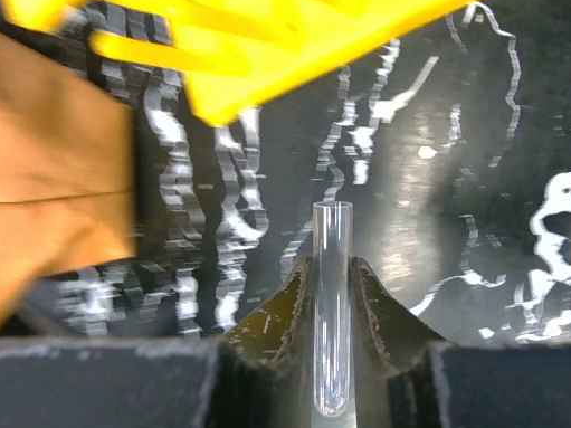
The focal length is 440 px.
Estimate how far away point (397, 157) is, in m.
0.20
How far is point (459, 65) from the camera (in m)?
0.18
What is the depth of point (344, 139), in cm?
20.6
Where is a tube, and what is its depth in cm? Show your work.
Position in the image: (332, 216)
Edge pixels: (332, 202), (332, 416)
Apparent span = 416 − 202 = 214 px
Real span ≈ 7.5 cm
Distance from the camera = focal length × real span ÷ apparent span = 440 × 7.5 ÷ 214 = 15.4 cm
